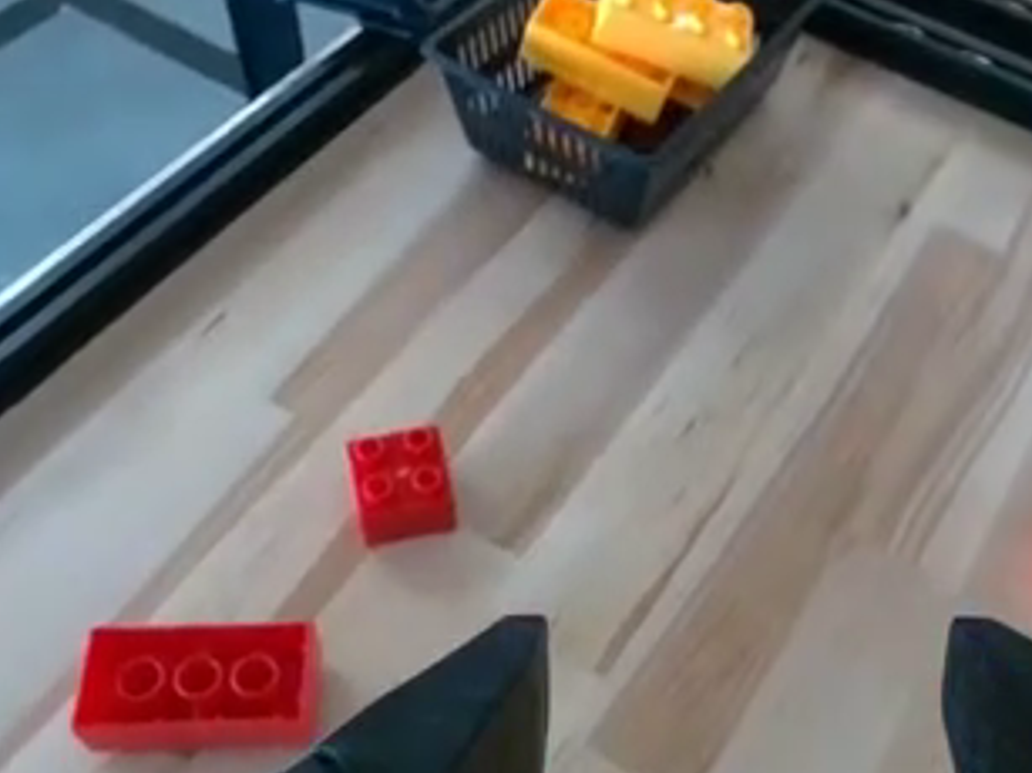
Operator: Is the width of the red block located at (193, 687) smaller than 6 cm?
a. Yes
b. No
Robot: a
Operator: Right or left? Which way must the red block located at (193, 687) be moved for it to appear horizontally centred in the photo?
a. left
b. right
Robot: b
